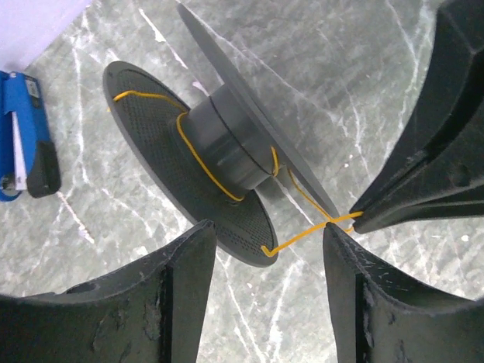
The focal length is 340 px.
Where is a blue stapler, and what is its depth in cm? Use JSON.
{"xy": [23, 154], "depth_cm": 38.7}
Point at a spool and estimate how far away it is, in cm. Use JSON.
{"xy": [231, 131], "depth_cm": 23.6}
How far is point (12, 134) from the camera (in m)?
0.39
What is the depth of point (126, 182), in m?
0.40
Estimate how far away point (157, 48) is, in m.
0.39
